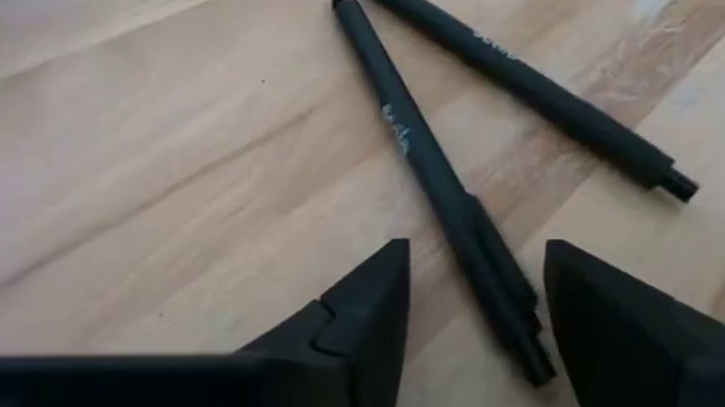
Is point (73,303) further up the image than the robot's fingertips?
No.

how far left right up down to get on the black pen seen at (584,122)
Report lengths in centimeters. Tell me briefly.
Correction is 3.5 cm right and 2.1 cm up.

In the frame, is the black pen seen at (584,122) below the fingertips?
No.

